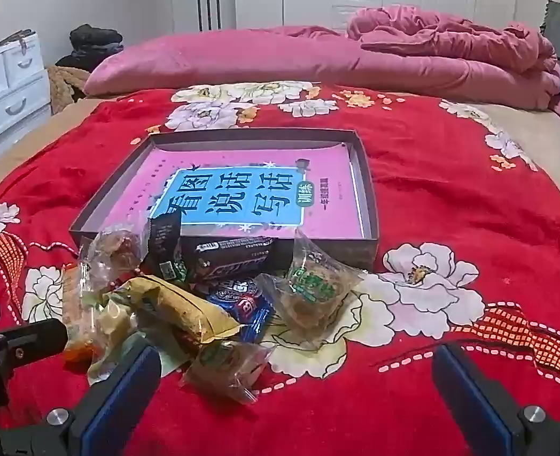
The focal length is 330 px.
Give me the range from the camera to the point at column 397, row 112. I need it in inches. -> around 21.1 in
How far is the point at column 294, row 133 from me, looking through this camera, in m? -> around 0.443 m
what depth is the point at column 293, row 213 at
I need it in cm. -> around 33.9 cm
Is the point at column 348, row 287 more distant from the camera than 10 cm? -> yes
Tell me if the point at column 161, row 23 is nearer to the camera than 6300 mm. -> yes
